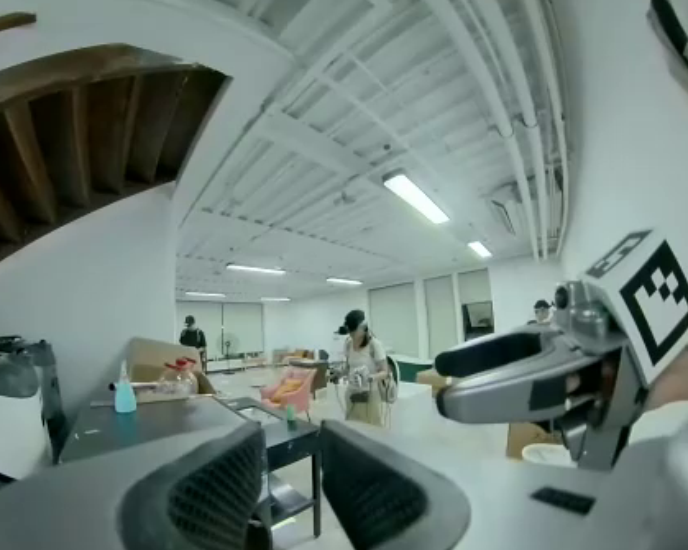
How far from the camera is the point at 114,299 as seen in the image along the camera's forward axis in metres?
1.37

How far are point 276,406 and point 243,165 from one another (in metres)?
2.96

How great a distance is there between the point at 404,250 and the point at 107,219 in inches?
183.55

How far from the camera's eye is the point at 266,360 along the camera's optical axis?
5.85 metres

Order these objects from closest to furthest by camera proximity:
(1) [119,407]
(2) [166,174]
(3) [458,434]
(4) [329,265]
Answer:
(1) [119,407]
(2) [166,174]
(3) [458,434]
(4) [329,265]

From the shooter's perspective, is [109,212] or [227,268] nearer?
[109,212]

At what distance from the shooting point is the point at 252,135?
1.41 m

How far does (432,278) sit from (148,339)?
597.5cm

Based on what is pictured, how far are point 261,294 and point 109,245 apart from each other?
4.48 meters

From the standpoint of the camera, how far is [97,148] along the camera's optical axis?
0.95m

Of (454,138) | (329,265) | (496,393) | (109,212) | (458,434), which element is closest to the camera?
(496,393)

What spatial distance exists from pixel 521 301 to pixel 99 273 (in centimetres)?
680.7

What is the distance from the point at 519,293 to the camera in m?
5.08

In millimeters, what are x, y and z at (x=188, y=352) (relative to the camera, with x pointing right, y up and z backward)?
(-1268, -628, -1708)

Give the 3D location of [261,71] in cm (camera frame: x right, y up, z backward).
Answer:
(-34.8, 101.0, -99.9)

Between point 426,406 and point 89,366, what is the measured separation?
387.8 centimetres

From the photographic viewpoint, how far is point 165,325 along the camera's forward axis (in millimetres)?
1726

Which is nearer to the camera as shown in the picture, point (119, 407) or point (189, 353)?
point (119, 407)

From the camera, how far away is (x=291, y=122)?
1610 millimetres

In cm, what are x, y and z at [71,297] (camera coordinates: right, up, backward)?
(-188.6, -11.1, -109.7)

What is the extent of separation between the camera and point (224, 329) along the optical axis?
215.11 inches

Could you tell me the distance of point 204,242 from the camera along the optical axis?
3.64m
